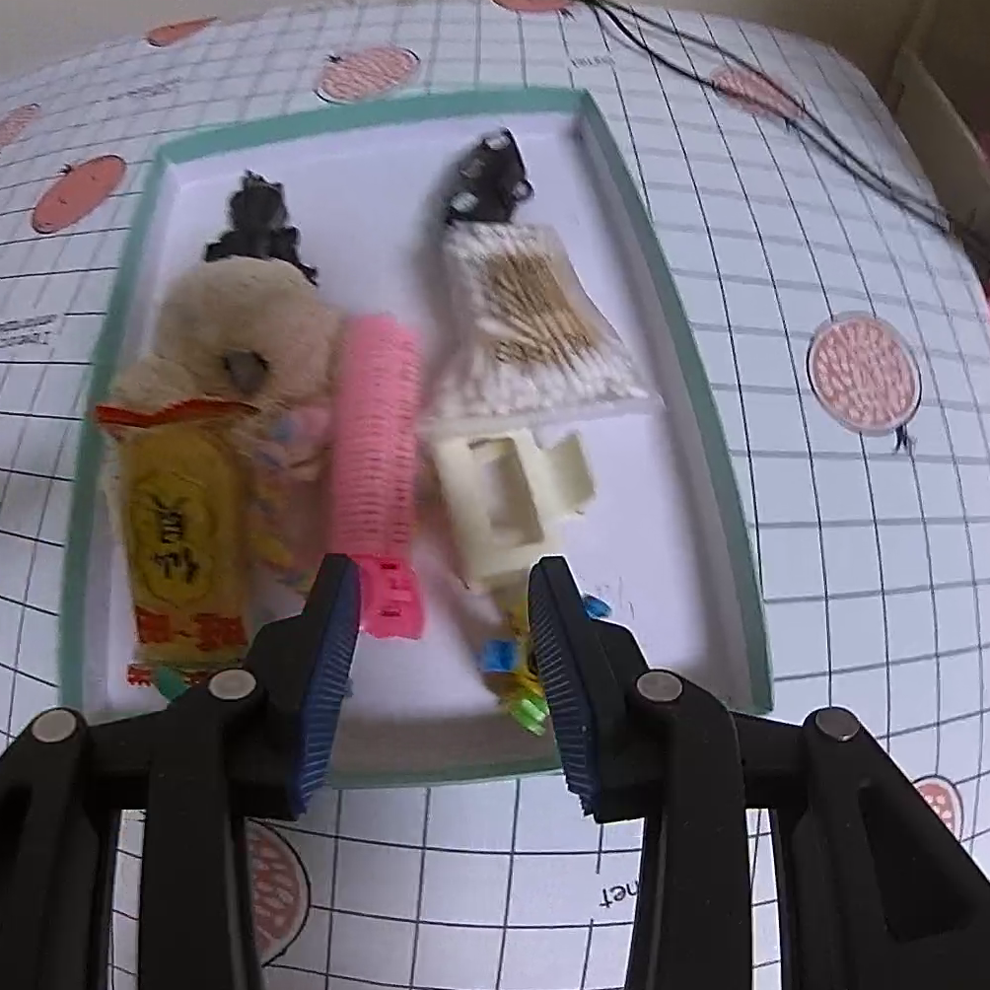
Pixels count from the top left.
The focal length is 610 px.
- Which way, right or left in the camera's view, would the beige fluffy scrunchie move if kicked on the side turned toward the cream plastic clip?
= left
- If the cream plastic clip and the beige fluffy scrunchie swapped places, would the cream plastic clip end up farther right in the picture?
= no
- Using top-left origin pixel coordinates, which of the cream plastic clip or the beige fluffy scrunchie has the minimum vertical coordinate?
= the beige fluffy scrunchie
